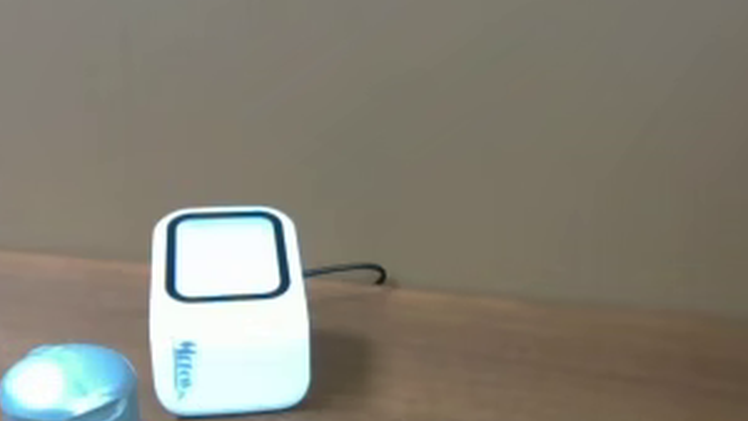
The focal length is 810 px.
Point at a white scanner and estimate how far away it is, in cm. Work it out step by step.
Pixel: (233, 354)
Opposite edges: (151, 314), (308, 307)
Apparent span = √((308 - 151)² + (314 - 307)²) = 157 px
Actual span ≈ 8.8 cm
Distance from the camera = focal length × actual span / apparent span = 810 × 8.8 / 157 = 45.4 cm
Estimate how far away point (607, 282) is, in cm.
61.9
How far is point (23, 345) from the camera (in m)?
0.54
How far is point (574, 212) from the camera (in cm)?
59.9
